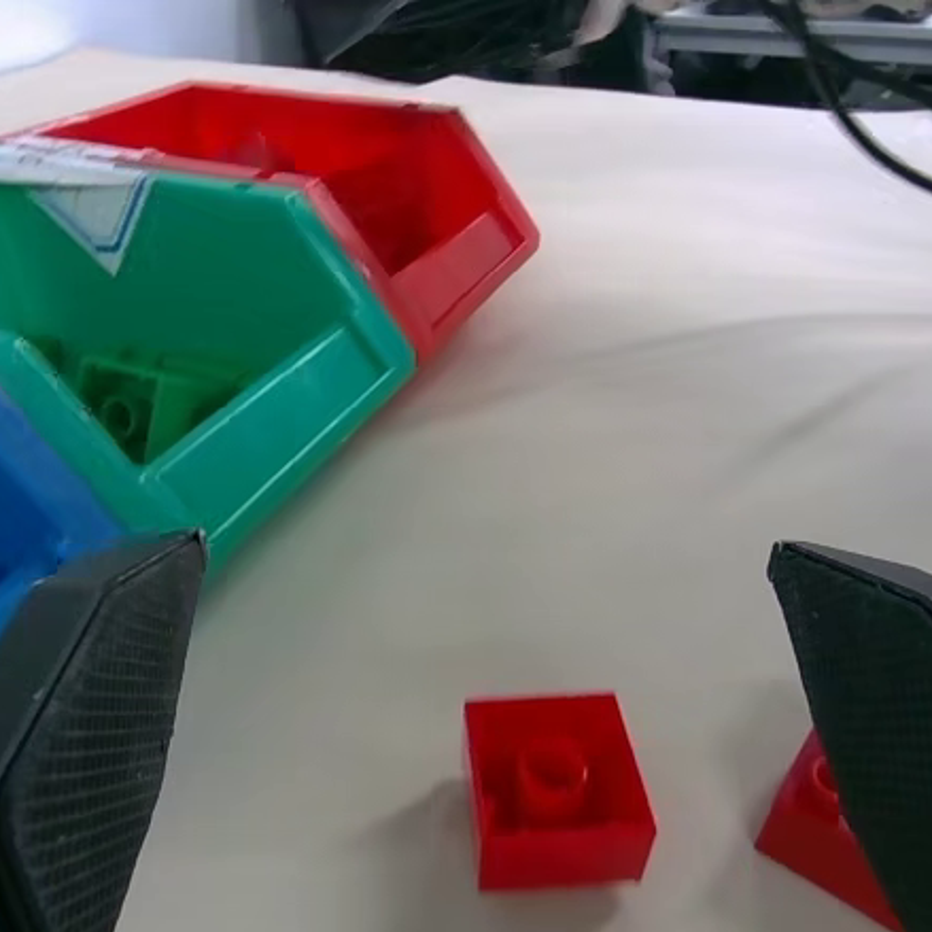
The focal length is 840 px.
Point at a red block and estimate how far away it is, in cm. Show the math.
Location: (565, 818)
Edges: (554, 698), (569, 884)
Apparent size = √((569 − 554)² + (884 − 698)²) = 187 px
Actual size ≈ 3.5 cm
Depth = focal length × actual size ÷ apparent size = 840 × 3.5 ÷ 187 = 15.7 cm
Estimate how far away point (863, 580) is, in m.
0.084
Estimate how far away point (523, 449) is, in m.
0.279
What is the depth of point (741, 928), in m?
0.155
